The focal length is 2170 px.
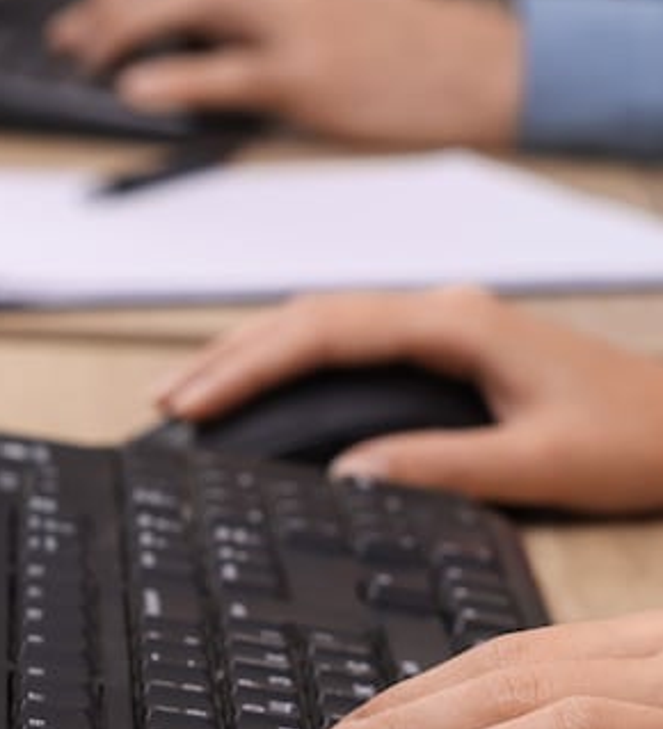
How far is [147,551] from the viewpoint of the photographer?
661 mm

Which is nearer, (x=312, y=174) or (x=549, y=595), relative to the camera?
(x=549, y=595)

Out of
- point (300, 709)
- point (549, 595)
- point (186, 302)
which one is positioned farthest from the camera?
point (186, 302)

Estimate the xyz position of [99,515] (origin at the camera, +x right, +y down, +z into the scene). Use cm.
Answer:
(-7, 5, 68)

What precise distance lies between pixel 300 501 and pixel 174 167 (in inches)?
14.9

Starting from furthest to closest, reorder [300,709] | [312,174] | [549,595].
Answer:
[312,174], [549,595], [300,709]

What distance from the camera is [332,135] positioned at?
1158 millimetres

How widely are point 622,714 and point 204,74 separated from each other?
65 cm

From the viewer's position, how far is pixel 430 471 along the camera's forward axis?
0.77 metres

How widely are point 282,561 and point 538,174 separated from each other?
510 millimetres

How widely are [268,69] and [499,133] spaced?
13 cm

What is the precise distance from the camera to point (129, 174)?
3.45ft

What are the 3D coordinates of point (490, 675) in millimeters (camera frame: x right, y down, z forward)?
(40, 79, 555)

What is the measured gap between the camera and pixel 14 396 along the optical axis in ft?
2.74

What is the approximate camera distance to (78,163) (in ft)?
3.56

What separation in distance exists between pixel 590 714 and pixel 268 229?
503 mm

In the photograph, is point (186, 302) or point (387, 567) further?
point (186, 302)

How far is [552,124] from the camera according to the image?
116cm

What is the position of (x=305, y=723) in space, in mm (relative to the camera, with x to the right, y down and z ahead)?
(-7, 96, 580)

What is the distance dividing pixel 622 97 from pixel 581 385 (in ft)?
1.30

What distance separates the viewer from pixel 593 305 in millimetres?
956

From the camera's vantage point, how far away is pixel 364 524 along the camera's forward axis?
0.71 meters

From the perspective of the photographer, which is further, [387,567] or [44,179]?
[44,179]
